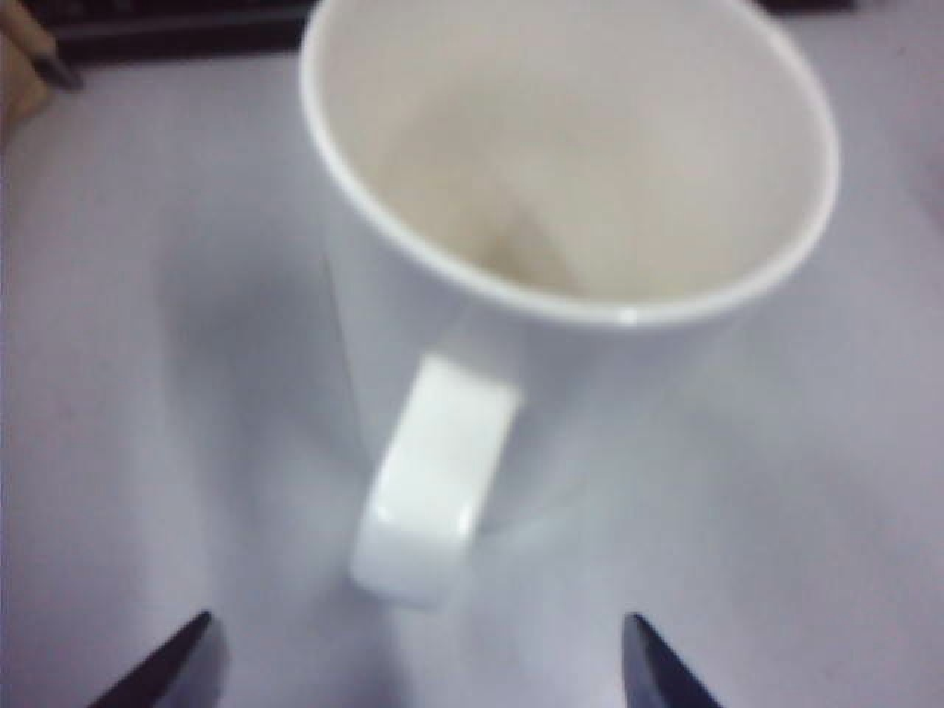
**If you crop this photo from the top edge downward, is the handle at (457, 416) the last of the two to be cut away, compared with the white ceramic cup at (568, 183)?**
Yes

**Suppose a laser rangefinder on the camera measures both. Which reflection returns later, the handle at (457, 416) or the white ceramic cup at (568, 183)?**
The white ceramic cup

